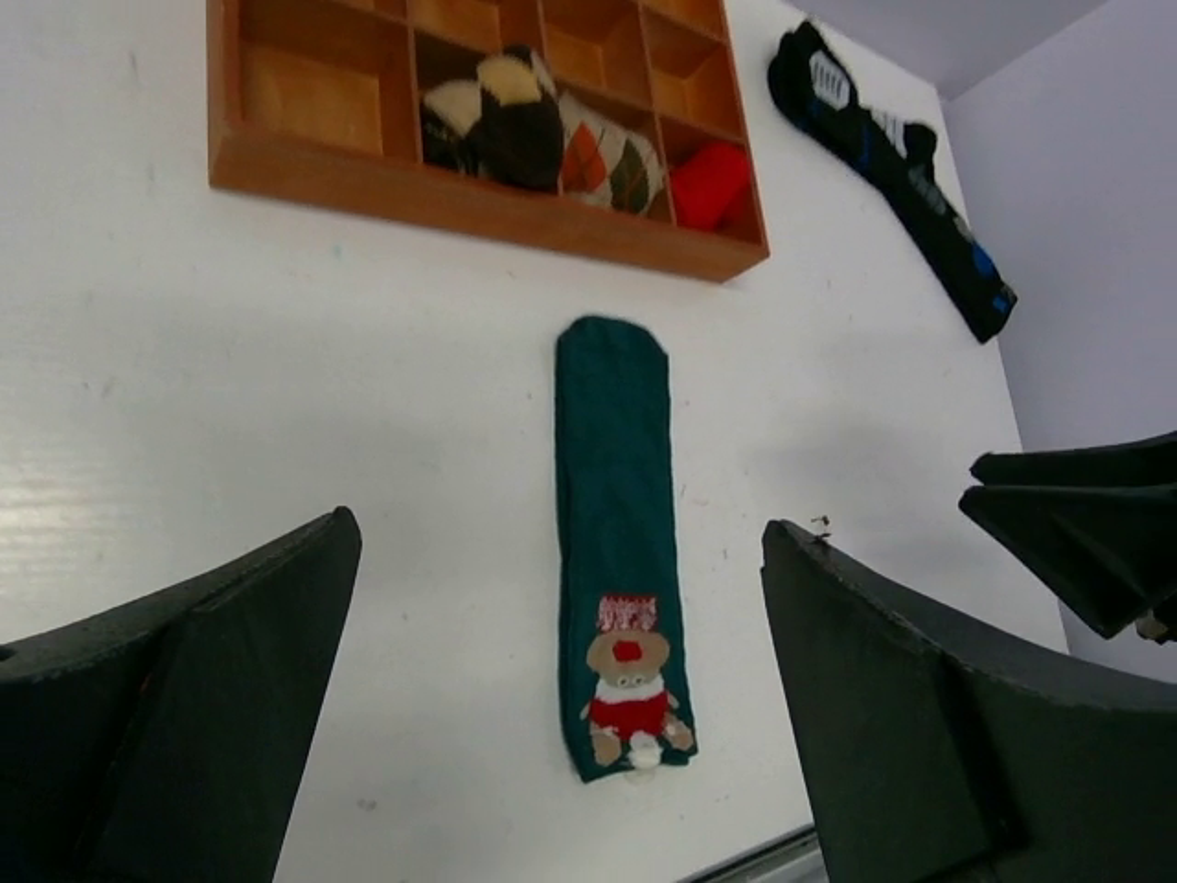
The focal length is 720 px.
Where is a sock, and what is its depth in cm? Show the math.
Pixel: (628, 718)
Edges: (597, 318), (631, 769)
Apparent span = sqrt((631 - 597)^2 + (769 - 318)^2) = 452 px
True span: about 25.6 cm
Distance from the camera = focal length * true span / apparent span = 720 * 25.6 / 452 = 40.8 cm
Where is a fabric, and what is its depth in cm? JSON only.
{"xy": [611, 170], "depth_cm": 42.7}
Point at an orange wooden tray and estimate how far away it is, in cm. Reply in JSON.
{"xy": [317, 81], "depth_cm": 38.0}
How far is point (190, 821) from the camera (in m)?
0.089
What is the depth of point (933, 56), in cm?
79.0
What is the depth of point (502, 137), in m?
0.367
